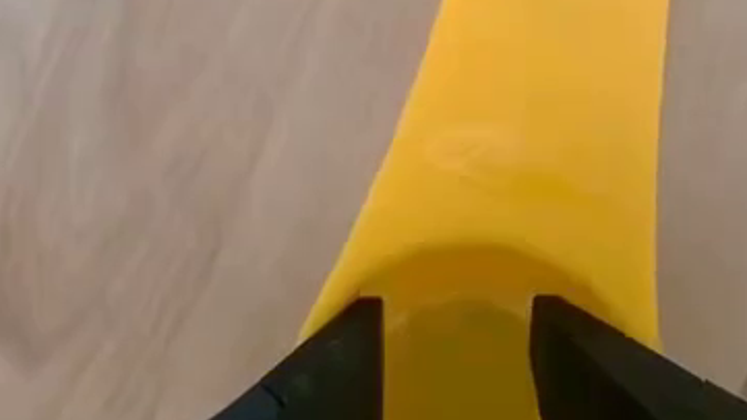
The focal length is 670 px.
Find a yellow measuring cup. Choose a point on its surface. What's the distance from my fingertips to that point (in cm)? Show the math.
Where the fingertips would meet: pixel (461, 336), depth: about 11.0 cm
Yellow measuring cup: pixel (505, 216), depth: about 11.5 cm
Forward = object depth - fingertip depth = 11.5 - 11.0 = 0.5 cm
Right of the fingertips: about 0.8 cm
Down from the fingertips: about -2.0 cm
Total distance = sqrt(forward^2 + right^2 + down^2) = sqrt(0.5^2 + 0.8^2 + (-2.0)^2) = 2.2 cm
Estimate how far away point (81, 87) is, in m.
0.127
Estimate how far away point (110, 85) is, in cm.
12.7
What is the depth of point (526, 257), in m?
0.115
